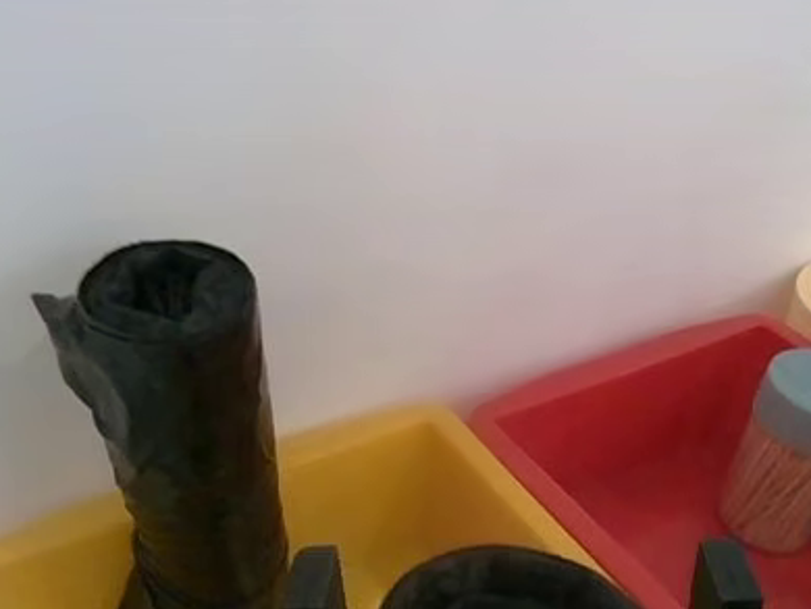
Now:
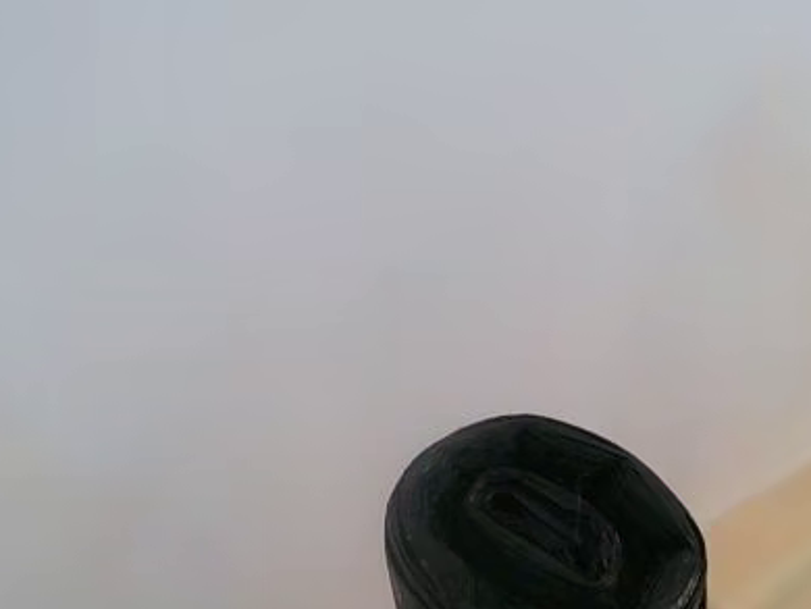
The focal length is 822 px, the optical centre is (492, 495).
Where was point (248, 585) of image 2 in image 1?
[321, 23]
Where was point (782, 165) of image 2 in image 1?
out of view
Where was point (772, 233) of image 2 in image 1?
out of view
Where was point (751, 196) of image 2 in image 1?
out of view
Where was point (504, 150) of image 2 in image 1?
out of view
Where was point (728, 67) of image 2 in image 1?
out of view
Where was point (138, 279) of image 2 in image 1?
out of view
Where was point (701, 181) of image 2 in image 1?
out of view
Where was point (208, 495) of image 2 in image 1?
out of view
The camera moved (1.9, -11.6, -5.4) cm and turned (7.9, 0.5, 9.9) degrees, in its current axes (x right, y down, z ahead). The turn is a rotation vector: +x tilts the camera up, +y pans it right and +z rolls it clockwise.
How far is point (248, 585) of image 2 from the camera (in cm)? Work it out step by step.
In image 1: (321, 23)
Lens distortion: small
Without the rotation = (321, 23) rotated by (-7.9, -0.5, -9.9) degrees = (260, 196)
Shift in y = 196 - 585 = -389 px
Pixels from centre = 196 - 495 = -299 px
Depth = (focal length × move down - pixels from centre × move ahead) / shift = (822 × (-11.6) - (-299) × (-5.4)) / (-389) = (-9535.2 - 1614.6) / (-389) = -11149.8 / (-389) = 28.7 cm
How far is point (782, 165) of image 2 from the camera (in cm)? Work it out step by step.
In image 1: out of view, so can't triangulate
Depth by eye ≈ 39.9 cm
